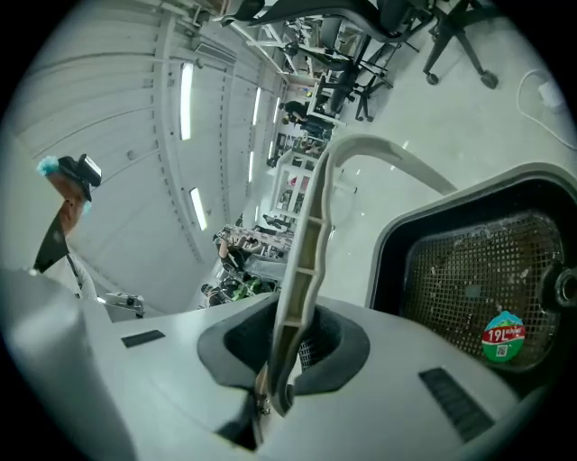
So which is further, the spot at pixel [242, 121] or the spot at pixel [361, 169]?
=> the spot at pixel [242, 121]
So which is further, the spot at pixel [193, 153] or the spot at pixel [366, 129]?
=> the spot at pixel [193, 153]
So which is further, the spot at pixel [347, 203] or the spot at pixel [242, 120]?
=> the spot at pixel [242, 120]
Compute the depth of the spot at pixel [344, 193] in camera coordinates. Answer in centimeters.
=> 148 cm
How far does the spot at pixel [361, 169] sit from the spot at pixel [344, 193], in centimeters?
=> 35 cm
